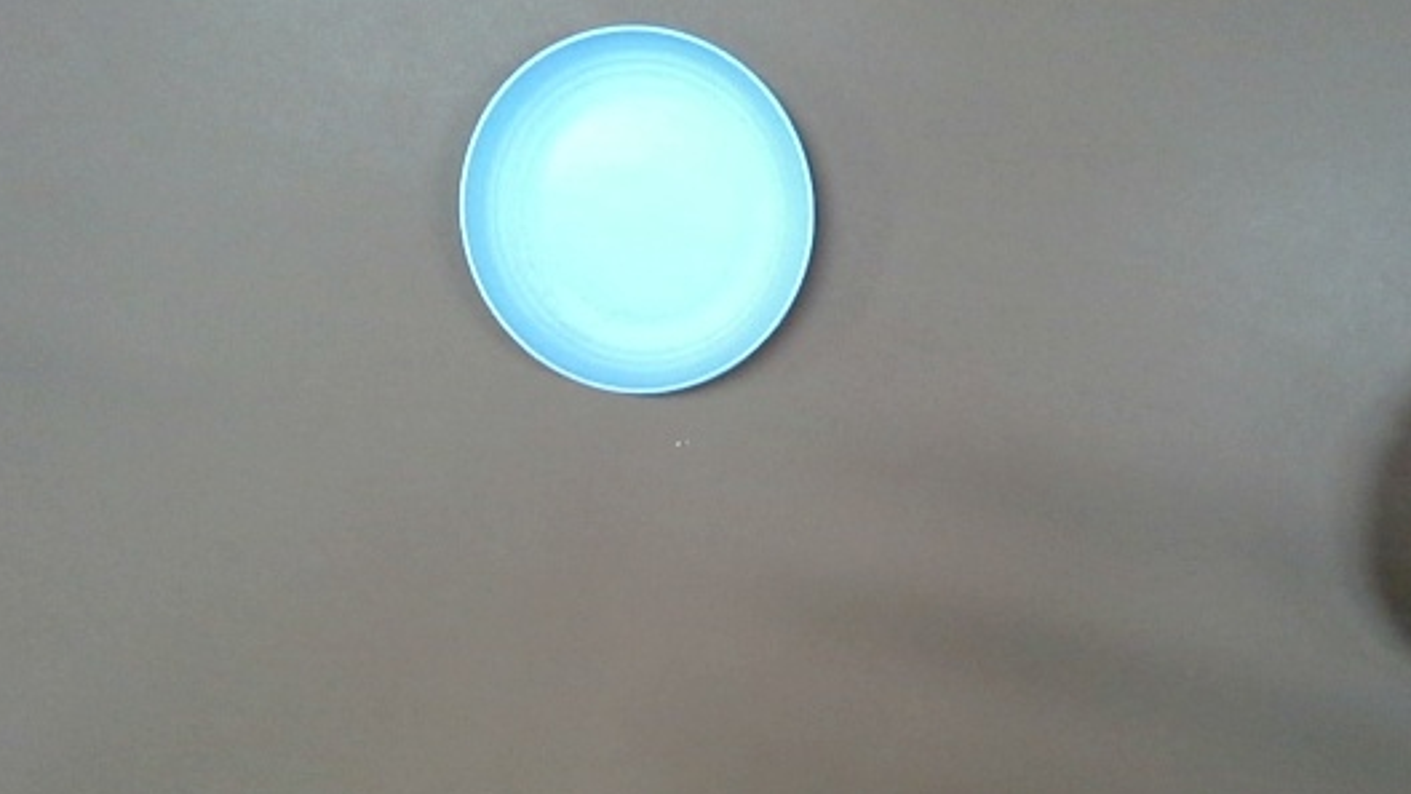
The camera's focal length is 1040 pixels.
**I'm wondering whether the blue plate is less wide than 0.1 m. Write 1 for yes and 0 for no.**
0

